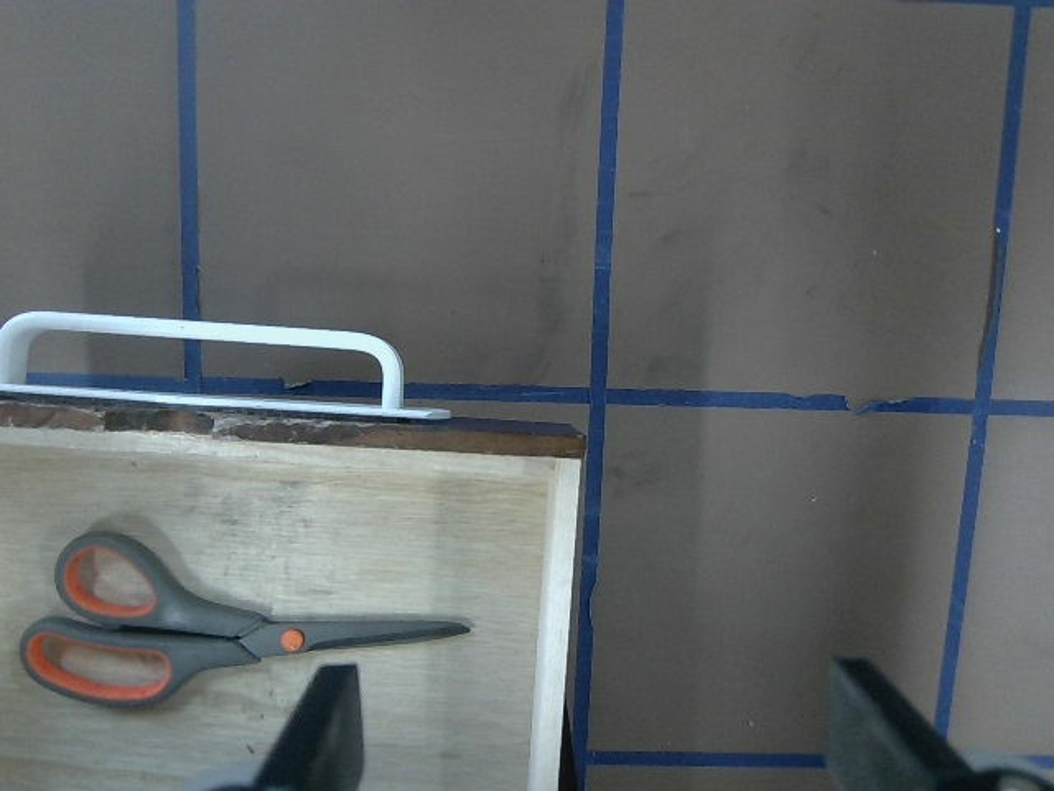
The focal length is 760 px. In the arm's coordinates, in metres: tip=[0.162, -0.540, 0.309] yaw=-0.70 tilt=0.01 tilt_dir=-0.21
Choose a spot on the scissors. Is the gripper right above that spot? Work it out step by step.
Scissors: pixel (162, 633)
Spot straight below the gripper: (556, 507)
Gap right in the picture ~ -0.181 m
Gap up in the picture ~ -0.063 m
Picture right, in the arm's axes = (cos(yaw), sin(yaw)) = (cos(-0.70), sin(-0.70)) = (0.765, -0.644)
Picture up, in the arm's axes = (-sin(yaw), cos(yaw)) = (0.644, 0.765)
Move = gap right * picture right + gap up * picture up = -0.181 * (0.765, -0.644) + (-0.063) * (0.644, 0.765) = (-0.179, 0.068) m
New position = tip + move = (0.162, -0.540) + (-0.179, 0.068) = (-0.017, -0.472) m
Distance to move = sqrt((-0.179)**2 + 0.068**2) = 0.191 m
Lined up (within 0.02 m)? 0.191 >= 0.02, so no
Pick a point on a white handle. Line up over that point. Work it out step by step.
White handle: pixel (23, 328)
Spot straight below the gripper: (556, 507)
Gap right in the picture ~ -0.216 m
Gap up in the picture ~ 0.077 m
Picture right, in the arm's axes = (cos(yaw), sin(yaw)) = (cos(-0.70), sin(-0.70)) = (0.765, -0.644)
Picture up, in the arm's axes = (-sin(yaw), cos(yaw)) = (0.644, 0.765)
Move = gap right * picture right + gap up * picture up = -0.216 * (0.765, -0.644) + 0.077 * (0.644, 0.765) = (-0.116, 0.198) m
New position = tip + move = (0.162, -0.540) + (-0.116, 0.198) = (0.046, -0.342) m
Distance to move = sqrt((-0.116)**2 + 0.198**2) = 0.229 m
Lined up before moving (within 0.02 m)? 0.229 >= 0.02, so no
